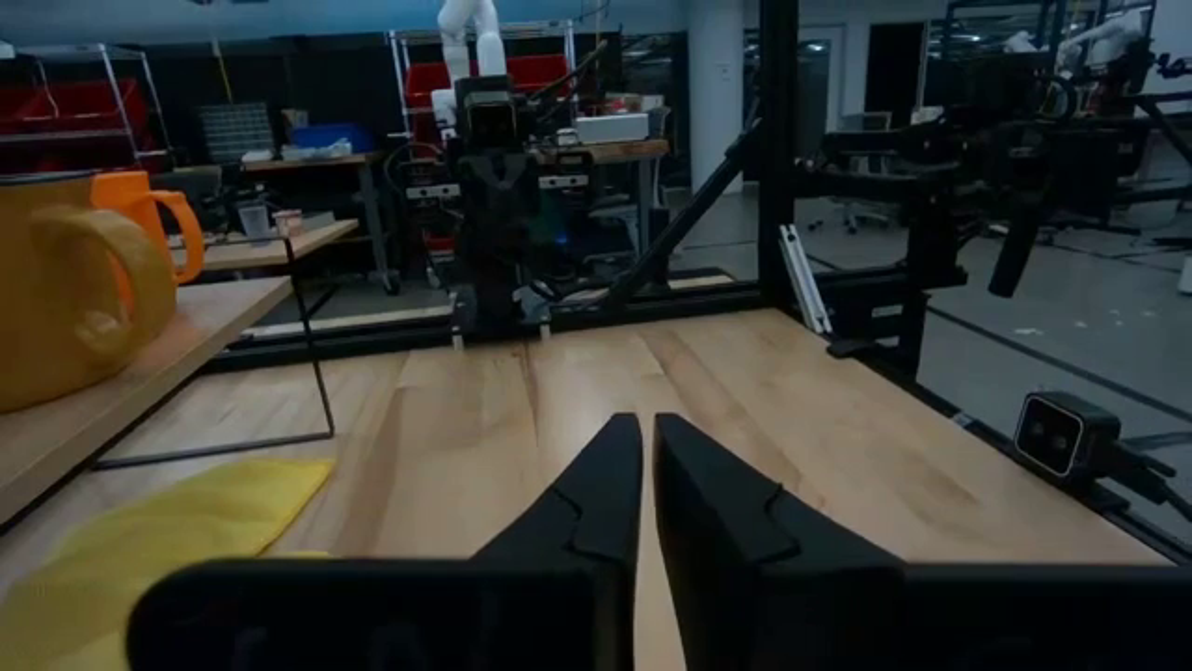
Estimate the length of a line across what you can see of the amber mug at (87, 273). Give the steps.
Physical size: about 9.8 cm
Opposite edges: (87, 179), (87, 384)
Apparent size = 384 - 179 = 205 px
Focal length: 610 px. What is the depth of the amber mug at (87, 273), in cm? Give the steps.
Depth = focal length * physical size / apparent size = 610 * 9.8 / 205 = 29.2 cm
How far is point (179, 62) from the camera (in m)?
4.288
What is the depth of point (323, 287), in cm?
383.0
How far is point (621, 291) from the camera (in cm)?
78.8
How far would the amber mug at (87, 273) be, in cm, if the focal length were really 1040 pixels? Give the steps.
Depth = focal length * physical size / apparent size = 1040 * 9.8 / 205 = 49.7 cm
